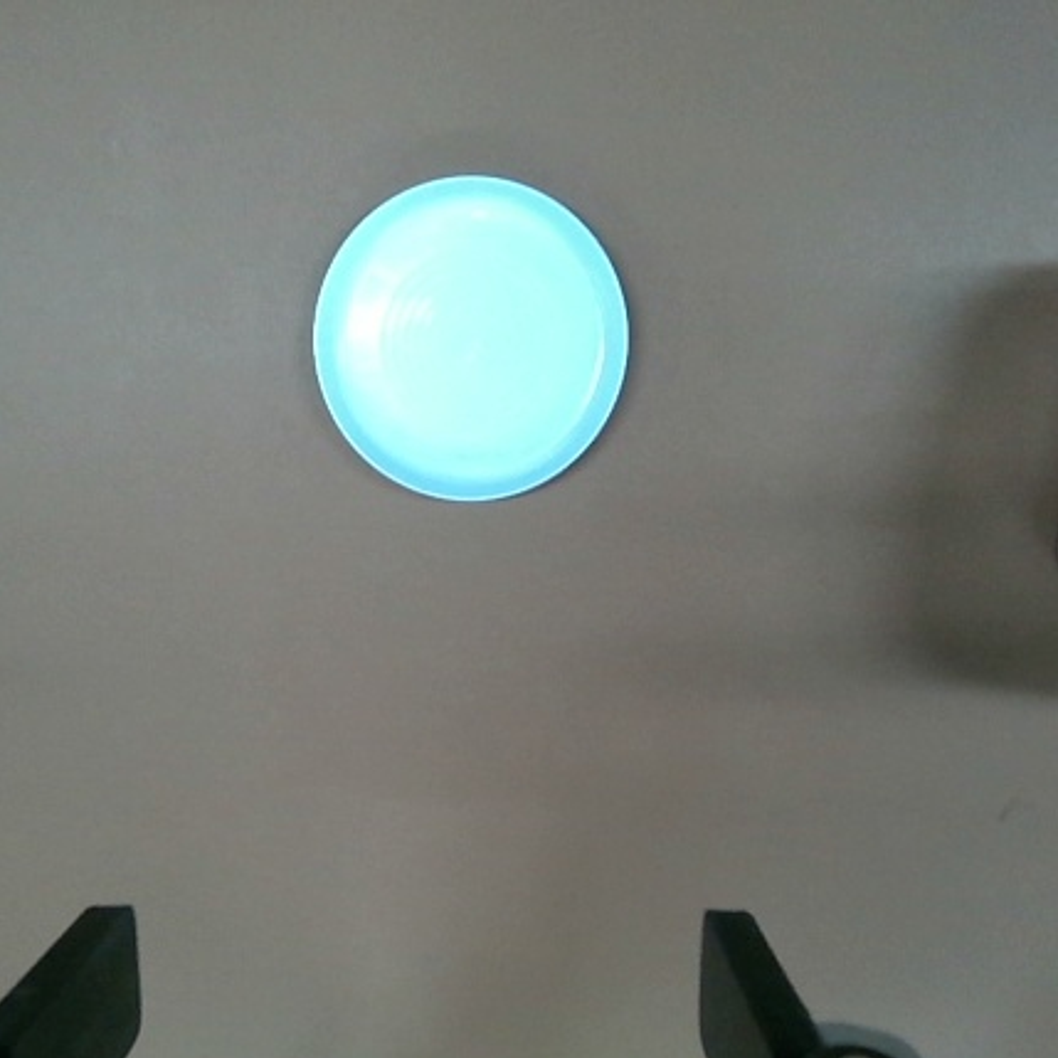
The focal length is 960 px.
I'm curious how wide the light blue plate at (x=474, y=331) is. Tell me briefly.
Close to 18.5 cm.
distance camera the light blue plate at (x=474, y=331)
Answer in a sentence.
It's 56.8 cm away.
